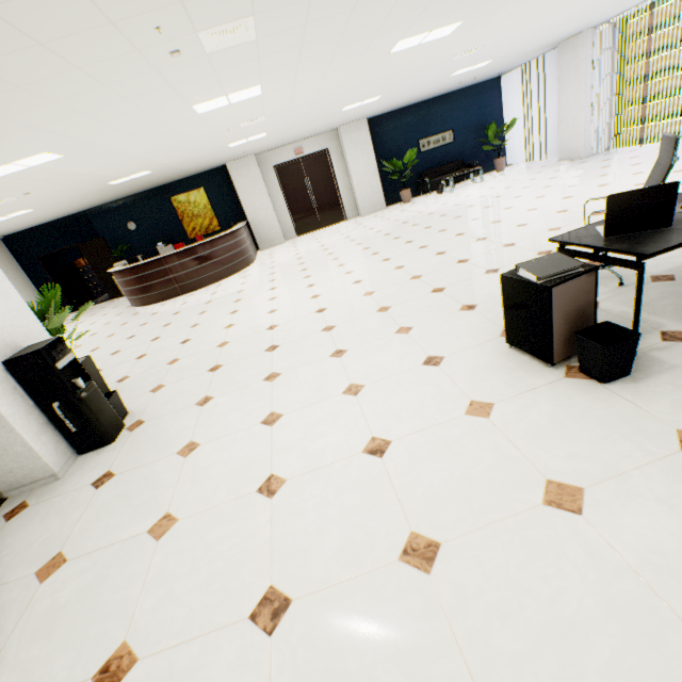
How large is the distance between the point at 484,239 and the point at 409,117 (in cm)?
894

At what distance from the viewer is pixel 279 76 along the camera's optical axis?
4.57m

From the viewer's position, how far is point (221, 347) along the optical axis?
4.85 m

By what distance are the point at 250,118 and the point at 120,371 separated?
199 inches

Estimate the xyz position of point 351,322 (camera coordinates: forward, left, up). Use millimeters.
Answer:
(4309, -128, 236)

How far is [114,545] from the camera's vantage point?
2.22 meters

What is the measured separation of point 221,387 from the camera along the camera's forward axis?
377 centimetres

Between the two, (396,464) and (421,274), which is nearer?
(396,464)

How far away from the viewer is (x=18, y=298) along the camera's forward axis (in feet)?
10.8

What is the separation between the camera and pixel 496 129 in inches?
490

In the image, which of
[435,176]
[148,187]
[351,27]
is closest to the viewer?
[351,27]

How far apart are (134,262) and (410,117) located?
10410 millimetres

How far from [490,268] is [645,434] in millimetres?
3123

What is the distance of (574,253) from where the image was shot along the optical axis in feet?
8.30

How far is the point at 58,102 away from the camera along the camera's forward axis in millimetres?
3262

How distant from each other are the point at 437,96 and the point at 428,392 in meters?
13.4

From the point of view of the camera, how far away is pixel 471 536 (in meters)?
1.62

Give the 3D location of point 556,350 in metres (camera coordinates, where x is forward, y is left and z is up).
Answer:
(2.42, -1.53, -0.06)

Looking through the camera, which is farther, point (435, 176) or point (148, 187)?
point (435, 176)

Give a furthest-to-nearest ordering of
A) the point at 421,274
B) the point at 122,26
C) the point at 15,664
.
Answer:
the point at 421,274 → the point at 122,26 → the point at 15,664

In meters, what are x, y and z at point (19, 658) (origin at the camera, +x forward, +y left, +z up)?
(1.74, 1.64, -1.62)

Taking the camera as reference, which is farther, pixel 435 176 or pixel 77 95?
pixel 435 176

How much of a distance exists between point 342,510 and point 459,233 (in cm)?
596
